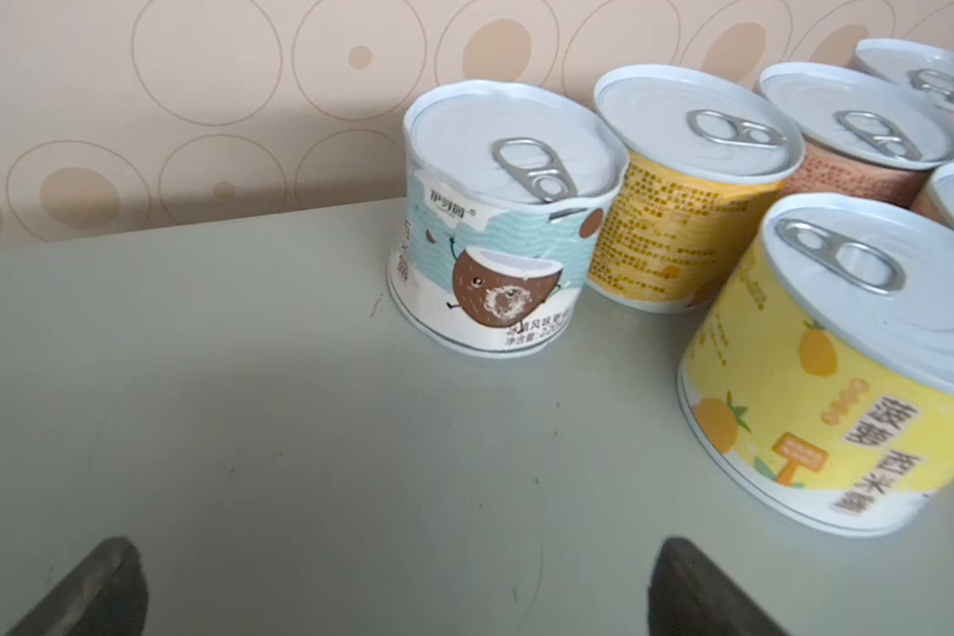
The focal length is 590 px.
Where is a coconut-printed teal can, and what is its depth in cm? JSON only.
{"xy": [500, 233], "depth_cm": 17.3}
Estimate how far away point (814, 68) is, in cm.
26.0
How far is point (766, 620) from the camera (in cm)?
7.5
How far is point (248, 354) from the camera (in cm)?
19.7
